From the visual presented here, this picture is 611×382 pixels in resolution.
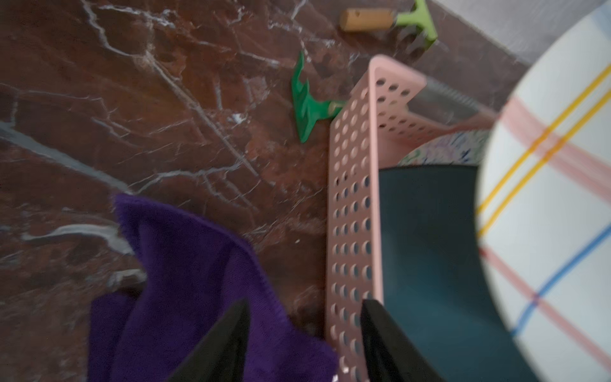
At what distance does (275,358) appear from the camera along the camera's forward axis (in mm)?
160

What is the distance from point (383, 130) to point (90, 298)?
293 millimetres

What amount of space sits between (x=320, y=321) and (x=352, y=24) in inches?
12.96

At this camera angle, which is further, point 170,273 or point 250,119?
point 250,119

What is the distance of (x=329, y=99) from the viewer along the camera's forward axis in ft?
0.837

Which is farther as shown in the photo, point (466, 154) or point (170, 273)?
point (466, 154)

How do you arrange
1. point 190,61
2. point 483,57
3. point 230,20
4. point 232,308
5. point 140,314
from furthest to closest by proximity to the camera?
point 483,57
point 230,20
point 190,61
point 140,314
point 232,308

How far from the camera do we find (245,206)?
0.616ft

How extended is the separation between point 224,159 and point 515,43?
0.761 meters

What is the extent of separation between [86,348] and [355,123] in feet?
0.771

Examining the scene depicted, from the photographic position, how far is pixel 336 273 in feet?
0.577

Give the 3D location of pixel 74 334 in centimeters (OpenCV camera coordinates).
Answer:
(-14.2, 8.3, 13.2)

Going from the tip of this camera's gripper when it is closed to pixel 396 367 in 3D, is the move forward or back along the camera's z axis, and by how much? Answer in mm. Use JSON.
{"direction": "back", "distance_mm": 36}

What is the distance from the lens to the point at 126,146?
16.5 centimetres

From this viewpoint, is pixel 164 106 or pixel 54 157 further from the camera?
pixel 164 106

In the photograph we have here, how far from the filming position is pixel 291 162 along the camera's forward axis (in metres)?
0.215

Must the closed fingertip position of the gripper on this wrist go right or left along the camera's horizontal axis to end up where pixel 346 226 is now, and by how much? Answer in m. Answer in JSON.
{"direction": "right", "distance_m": 0.034}

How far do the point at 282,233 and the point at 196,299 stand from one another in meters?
0.079

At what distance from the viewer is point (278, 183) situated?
0.205 metres

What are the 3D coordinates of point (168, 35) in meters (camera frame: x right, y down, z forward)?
(-0.126, -0.134, 0.198)

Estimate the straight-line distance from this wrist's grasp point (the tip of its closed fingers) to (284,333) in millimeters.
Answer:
90

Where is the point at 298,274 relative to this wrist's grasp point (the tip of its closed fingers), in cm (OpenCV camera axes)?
(-0.6, 2.0, 9.5)

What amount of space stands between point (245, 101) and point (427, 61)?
0.331 meters

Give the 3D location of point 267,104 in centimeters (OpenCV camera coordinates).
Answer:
(-3.8, -8.2, 22.1)

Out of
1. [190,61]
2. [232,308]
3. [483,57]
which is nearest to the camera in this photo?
[232,308]

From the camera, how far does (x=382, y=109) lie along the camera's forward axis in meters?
0.222

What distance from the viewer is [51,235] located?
0.138 metres
